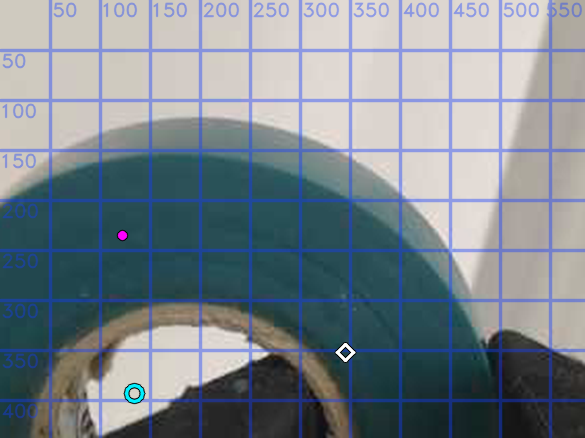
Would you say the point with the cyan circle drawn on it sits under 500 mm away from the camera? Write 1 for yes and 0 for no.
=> 1
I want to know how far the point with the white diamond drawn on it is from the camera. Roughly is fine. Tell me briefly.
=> Roughly 147 mm from the viewpoint.
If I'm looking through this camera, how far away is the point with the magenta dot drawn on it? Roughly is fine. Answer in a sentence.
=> The camera is 144 mm from the point with the magenta dot drawn on it.
